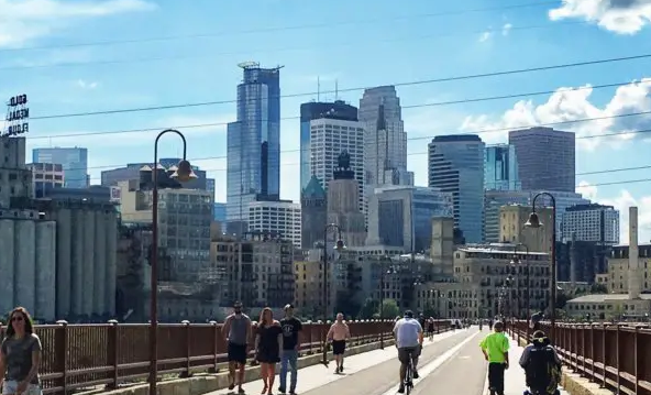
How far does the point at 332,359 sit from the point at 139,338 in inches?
1001

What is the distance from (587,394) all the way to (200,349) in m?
9.81

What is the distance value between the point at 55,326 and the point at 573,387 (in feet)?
44.0

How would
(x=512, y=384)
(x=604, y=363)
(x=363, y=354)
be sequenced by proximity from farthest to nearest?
(x=363, y=354) → (x=512, y=384) → (x=604, y=363)

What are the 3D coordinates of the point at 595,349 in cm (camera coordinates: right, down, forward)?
(570, 322, 2696)

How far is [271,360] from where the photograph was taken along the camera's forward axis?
27.4m

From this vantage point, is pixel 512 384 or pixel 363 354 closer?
pixel 512 384

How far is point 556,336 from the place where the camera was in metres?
44.5

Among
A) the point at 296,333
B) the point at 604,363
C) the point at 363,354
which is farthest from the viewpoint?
the point at 363,354

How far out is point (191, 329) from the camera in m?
28.8

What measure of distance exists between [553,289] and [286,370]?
25.4 meters

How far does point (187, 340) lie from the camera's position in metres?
28.2

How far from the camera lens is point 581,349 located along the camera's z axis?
32.0 meters

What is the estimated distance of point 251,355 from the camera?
3302cm

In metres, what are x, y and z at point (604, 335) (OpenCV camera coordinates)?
(5.38, 2.66, 24.64)

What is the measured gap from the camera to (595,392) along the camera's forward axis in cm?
2348

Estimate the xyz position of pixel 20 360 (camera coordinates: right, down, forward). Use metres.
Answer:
(-3.59, 1.91, 14.54)

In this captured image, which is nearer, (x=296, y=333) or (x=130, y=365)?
(x=130, y=365)

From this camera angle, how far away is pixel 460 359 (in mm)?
54211

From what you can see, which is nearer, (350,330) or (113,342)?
(113,342)

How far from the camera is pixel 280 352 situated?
1121 inches

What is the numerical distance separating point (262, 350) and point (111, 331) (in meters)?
5.73

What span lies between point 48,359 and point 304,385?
44.2 ft
